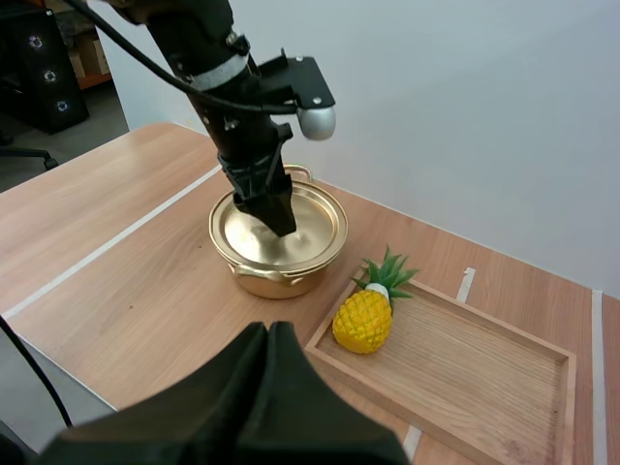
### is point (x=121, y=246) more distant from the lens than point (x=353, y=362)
yes

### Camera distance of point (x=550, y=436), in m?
0.365 m from the camera.

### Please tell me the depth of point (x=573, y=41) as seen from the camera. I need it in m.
It's roughly 0.384 m from the lens.

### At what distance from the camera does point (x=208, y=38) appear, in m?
It's 0.276 m away.

